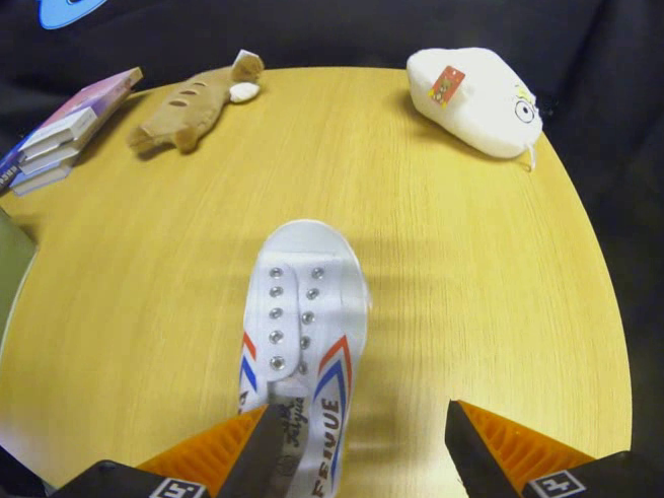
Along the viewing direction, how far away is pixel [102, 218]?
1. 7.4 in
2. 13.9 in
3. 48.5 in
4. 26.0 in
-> 2
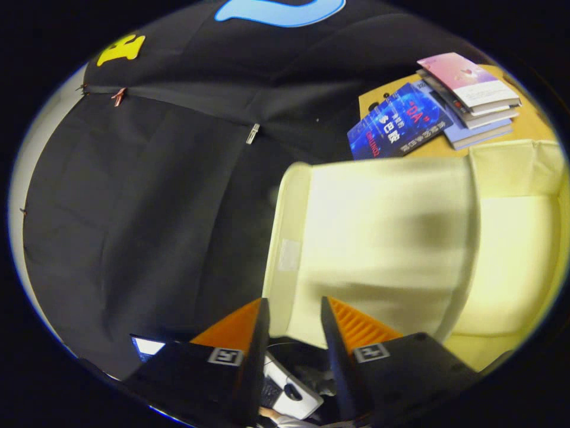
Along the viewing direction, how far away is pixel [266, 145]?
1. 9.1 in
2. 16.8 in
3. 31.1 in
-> 3
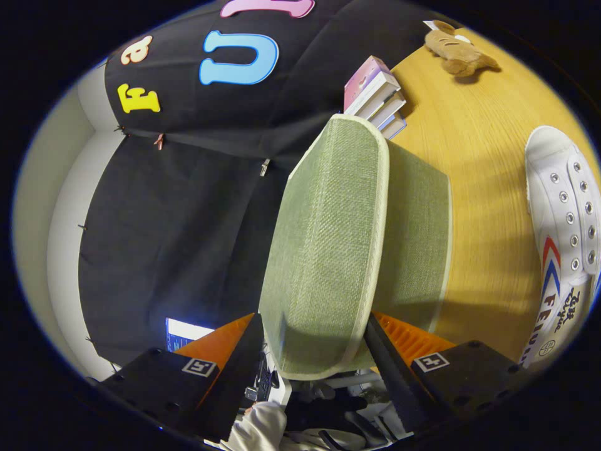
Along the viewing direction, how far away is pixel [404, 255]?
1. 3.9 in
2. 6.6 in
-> 2
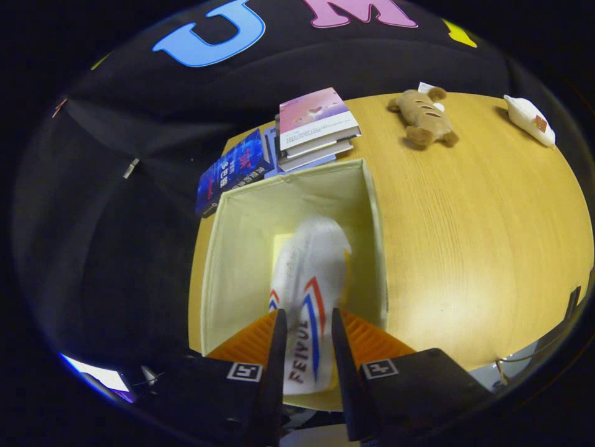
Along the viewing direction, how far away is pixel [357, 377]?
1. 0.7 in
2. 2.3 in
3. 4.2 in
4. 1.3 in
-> 2
